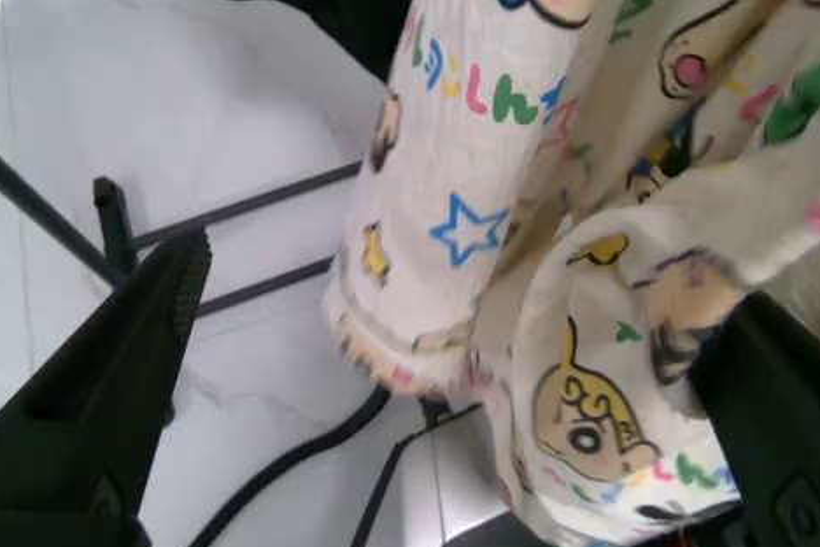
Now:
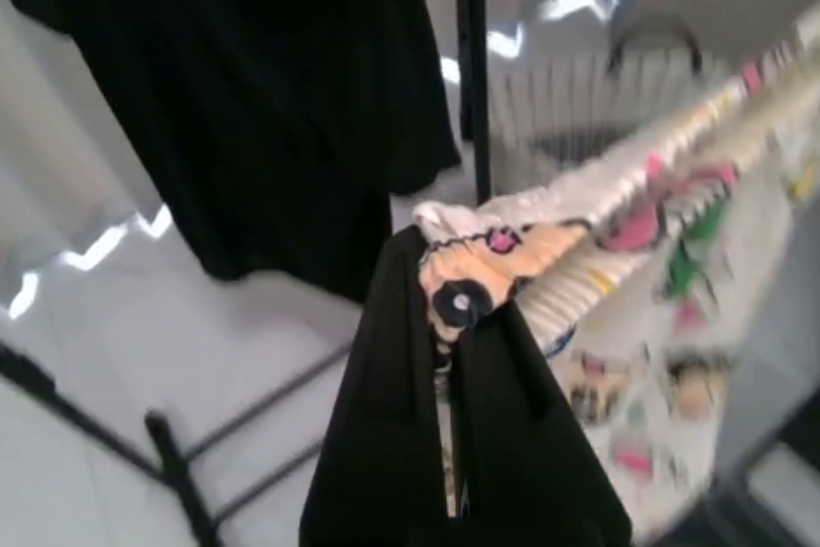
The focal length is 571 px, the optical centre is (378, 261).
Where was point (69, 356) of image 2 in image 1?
[18, 89]
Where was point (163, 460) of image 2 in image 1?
[106, 243]
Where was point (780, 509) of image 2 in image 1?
out of view
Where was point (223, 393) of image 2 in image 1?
[201, 182]
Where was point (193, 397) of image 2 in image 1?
[159, 174]
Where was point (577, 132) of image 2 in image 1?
out of view
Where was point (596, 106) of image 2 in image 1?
out of view
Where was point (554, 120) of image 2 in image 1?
out of view
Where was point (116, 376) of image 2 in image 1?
[73, 127]
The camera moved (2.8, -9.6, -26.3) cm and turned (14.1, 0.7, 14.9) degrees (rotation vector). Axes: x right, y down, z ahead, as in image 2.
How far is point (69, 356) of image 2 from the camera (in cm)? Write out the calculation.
In image 1: (18, 89)
Lens distortion: small
Without the rotation = (18, 89) rotated by (-14.1, -0.7, -14.9) degrees = (3, 328)
Disparity in x = 3 − 69 = -66 px
Pixels from centre = 3 − 378 = -375 px
Depth = (focal length × move right − pixels from centre × move ahead) / disparity = (571 × 2.8 − (-375) × (-26.3)) / (-66) = (1598.8 − 9862.5) / (-66) = -8263.7 / (-66) = 125.2 cm
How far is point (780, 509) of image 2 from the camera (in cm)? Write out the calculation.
In image 1: out of view, so can't triangulate
Depth by eye ≈ 50.8 cm
